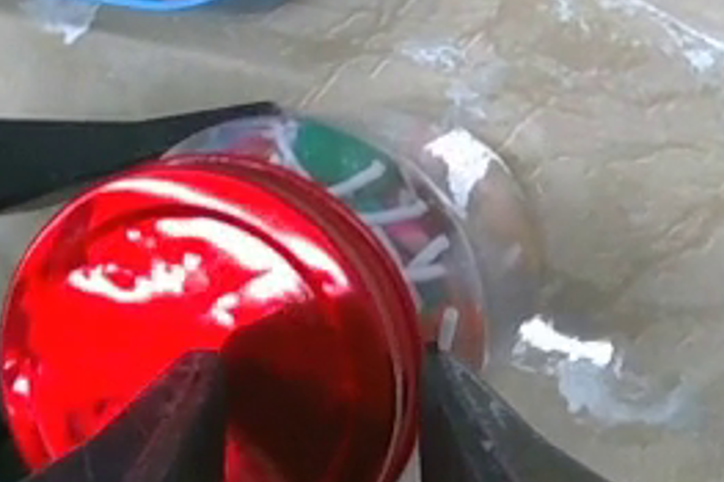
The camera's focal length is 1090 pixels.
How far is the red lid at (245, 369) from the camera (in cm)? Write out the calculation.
Actual size ≈ 6.4 cm
Opposite edges: (39, 239), (399, 467)
Apparent size = √((399 − 39)² + (467 − 239)²) = 426 px
Distance = focal length × actual size / apparent size = 1090 × 6.4 / 426 = 16.4 cm
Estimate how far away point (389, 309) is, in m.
0.156
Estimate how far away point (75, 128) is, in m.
0.233
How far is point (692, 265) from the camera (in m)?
0.257
